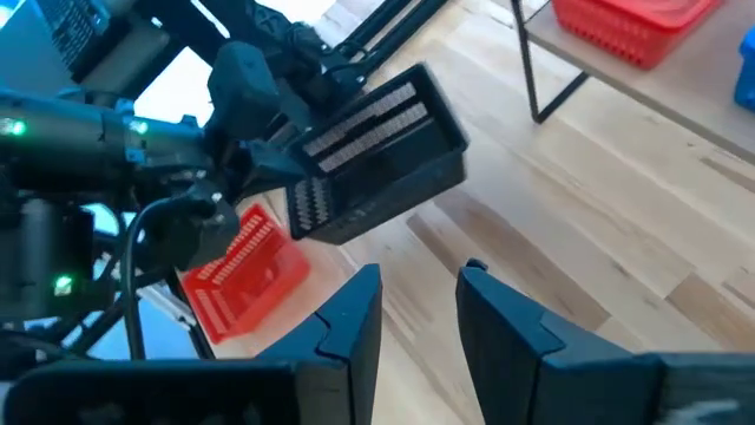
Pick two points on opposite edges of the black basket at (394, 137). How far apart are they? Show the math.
Actual span ≈ 9.8 cm
Opposite edges: (338, 115), (394, 215)
Span in the image = √((394 - 338)² + (215 - 115)²) = 115 px
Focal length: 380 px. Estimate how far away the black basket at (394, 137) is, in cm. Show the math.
Distance from the camera = focal length · actual span / span in the image = 380 · 9.8 / 115 = 32.4 cm
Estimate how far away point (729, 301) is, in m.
0.344
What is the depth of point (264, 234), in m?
0.518
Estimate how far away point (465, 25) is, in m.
0.554
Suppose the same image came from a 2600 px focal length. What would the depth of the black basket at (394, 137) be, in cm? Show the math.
Distance from the camera = focal length · actual span / span in the image = 2600 · 9.8 / 115 = 221.6 cm
